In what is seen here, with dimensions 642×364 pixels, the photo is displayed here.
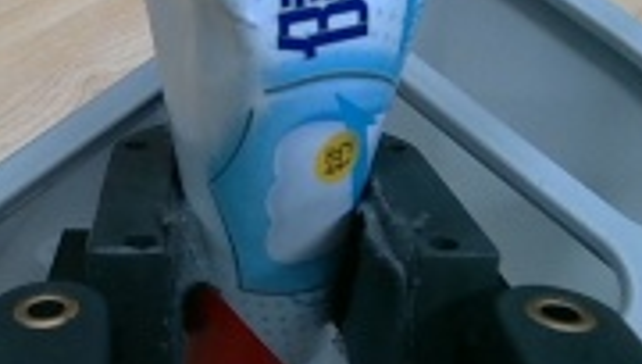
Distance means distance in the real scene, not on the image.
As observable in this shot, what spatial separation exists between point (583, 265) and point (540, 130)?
24 millimetres

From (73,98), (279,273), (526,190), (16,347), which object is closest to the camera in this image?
(16,347)

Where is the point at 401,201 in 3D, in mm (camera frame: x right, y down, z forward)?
(8, 2, 89)

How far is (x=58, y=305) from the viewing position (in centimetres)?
7.0

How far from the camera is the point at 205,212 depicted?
0.271 ft

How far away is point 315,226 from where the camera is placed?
85 millimetres

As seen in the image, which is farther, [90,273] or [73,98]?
[73,98]

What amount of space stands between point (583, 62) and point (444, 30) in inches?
0.95

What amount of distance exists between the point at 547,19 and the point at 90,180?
0.086 m

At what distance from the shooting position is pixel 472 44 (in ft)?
0.453

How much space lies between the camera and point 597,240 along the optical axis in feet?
0.387

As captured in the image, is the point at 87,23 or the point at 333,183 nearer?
the point at 333,183

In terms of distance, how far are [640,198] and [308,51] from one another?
0.078 meters

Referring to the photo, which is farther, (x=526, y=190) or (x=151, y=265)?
(x=526, y=190)

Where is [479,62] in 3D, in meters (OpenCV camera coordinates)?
(0.026, -0.020, 0.136)

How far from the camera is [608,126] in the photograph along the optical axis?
0.451 feet

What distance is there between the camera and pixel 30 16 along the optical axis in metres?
0.248

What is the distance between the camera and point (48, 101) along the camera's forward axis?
234mm

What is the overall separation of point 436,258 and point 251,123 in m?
0.022

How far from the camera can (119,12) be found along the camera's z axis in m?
0.257

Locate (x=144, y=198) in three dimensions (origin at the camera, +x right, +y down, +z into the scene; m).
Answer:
(-0.020, 0.002, 0.085)

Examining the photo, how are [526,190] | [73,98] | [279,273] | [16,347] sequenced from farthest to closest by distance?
[73,98] > [526,190] > [279,273] > [16,347]

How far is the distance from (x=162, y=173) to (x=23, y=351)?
0.107 feet
